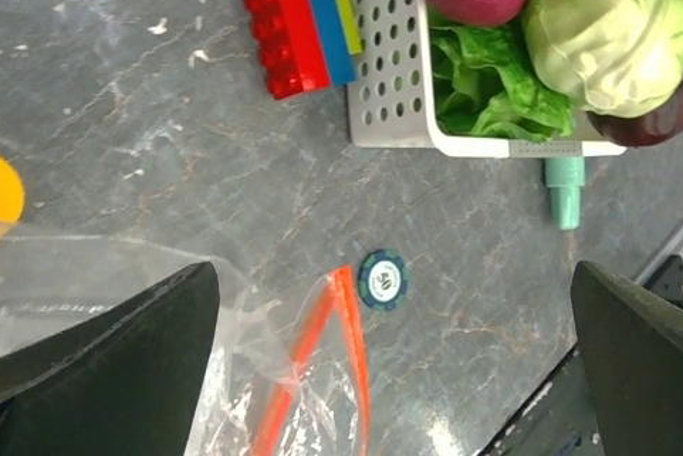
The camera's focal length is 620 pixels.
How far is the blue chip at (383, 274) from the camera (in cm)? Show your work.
Real span ≈ 4.0 cm
Edges: (383, 249), (383, 310)
Apparent span = 310 − 249 = 61 px
Depth = focal length × real span / apparent span = 620 × 4.0 / 61 = 40.7 cm
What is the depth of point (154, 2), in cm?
31.6
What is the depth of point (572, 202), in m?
0.511
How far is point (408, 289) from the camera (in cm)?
41.8
